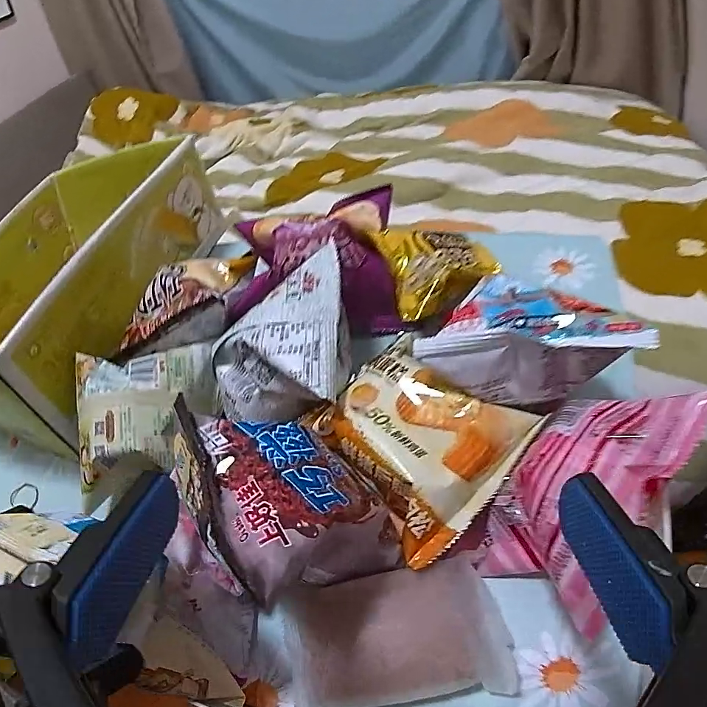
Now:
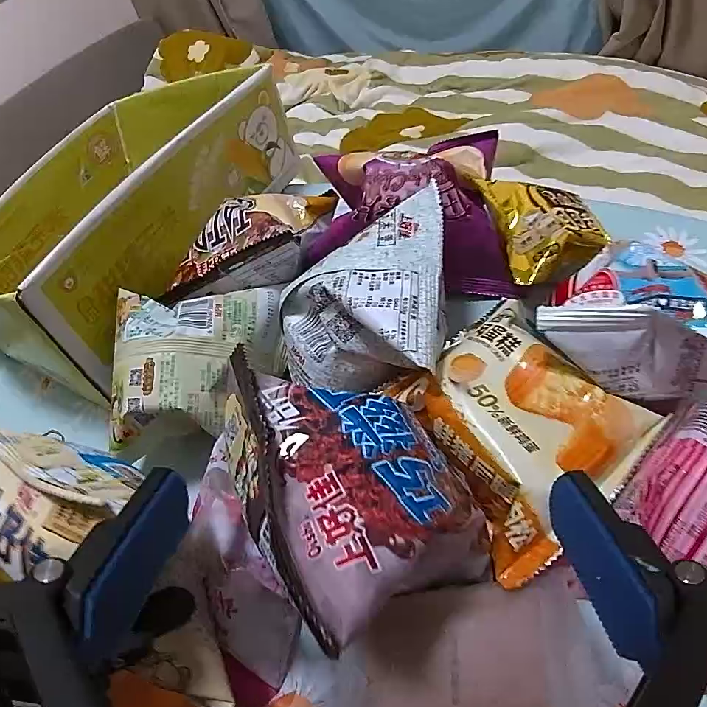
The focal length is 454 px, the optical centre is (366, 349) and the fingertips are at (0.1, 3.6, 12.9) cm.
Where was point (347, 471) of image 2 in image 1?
[264, 478]
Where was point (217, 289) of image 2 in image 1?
[159, 347]
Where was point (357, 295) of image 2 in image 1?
[271, 345]
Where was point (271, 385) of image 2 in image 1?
[206, 422]
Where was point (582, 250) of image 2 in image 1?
[465, 283]
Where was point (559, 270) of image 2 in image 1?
[446, 302]
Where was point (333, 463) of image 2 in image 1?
[253, 474]
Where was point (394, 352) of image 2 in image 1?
[302, 389]
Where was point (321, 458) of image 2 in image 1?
[245, 472]
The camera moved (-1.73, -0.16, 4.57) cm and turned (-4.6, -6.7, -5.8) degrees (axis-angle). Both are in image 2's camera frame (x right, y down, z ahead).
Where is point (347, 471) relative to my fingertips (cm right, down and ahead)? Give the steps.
Same point in image 1: (264, 478)
Lens distortion: too large to triangulate
Estimated depth ≈ 12.1 cm
Right of the camera = (x − centre x) × depth / focal length = (347 − 366) × 12.1 / 454 = -0.5 cm
Down from the camera = (y − centre y) × depth / focal length = (471 − 349) × 12.1 / 454 = 3.3 cm
Offset = (right, down, depth) − fingertips = (-0.5, 3.3, 12.1) − (0.1, 3.6, 12.9) = (-0.6, -0.3, -0.8) cm
Between the fingers? yes
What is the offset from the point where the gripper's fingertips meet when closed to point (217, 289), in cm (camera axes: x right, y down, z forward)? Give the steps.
Same point in image 1: (159, 347)
Lens distortion: too large to triangulate
Estimated depth ≈ 25.2 cm
Right of the camera ≈ -8.7 cm
Down from the camera ≈ -3.5 cm
Offset = (right, down, depth) − fingertips = (-8.7, -3.5, 25.2) − (0.1, 3.6, 12.9) = (-8.8, -7.1, 12.3) cm
Between the fingers? no
